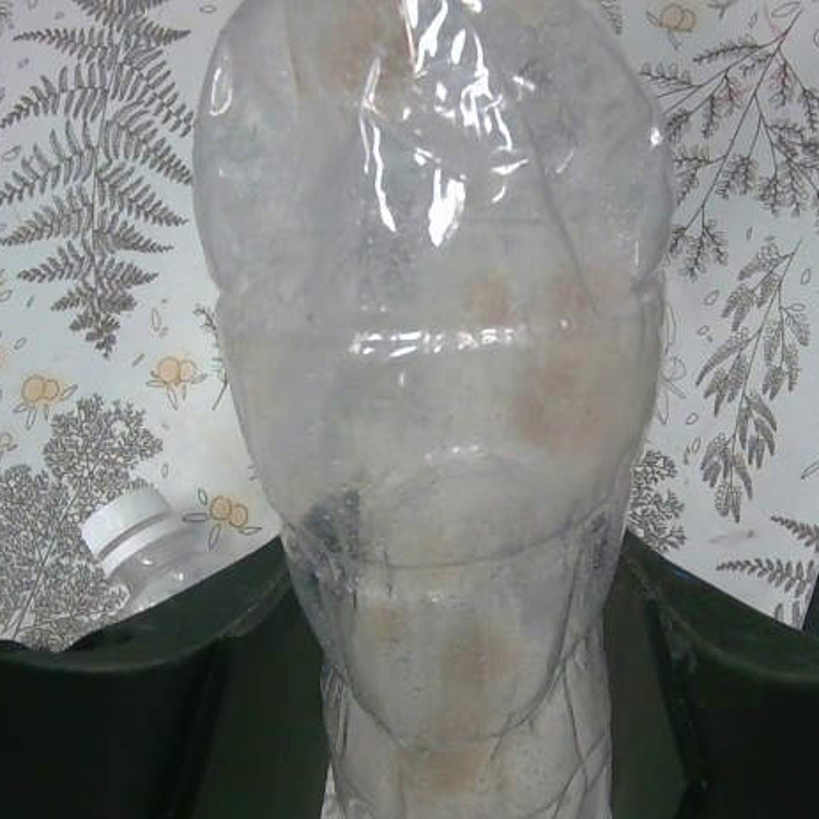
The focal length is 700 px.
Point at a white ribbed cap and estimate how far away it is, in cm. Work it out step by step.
Pixel: (140, 517)
Opposite edges: (112, 500), (142, 547)
Size in pixels = √((142 - 112)² + (547 - 500)²) = 56 px
Physical size ≈ 1.9 cm
Distance = focal length × physical size / size in pixels = 700 × 1.9 / 56 = 23.8 cm
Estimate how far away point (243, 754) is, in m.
0.08
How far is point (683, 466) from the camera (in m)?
0.27
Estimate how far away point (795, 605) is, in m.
0.26
